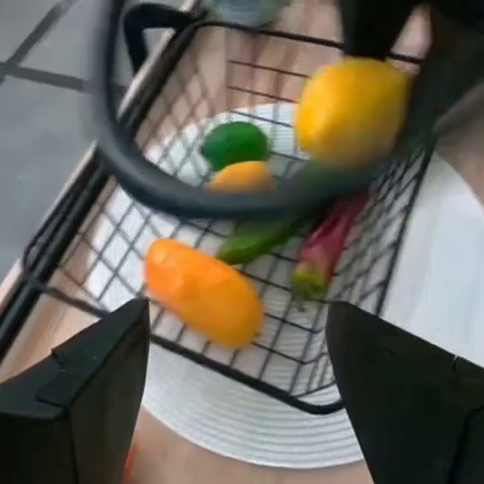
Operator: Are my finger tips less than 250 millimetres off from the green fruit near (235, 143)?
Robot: nope
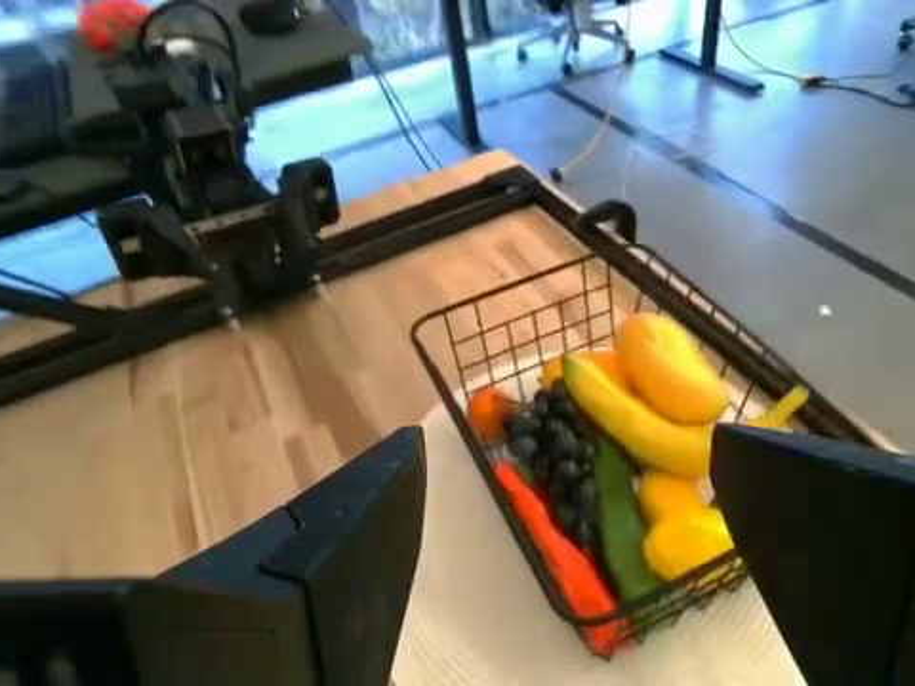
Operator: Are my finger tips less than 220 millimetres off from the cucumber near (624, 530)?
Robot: nope
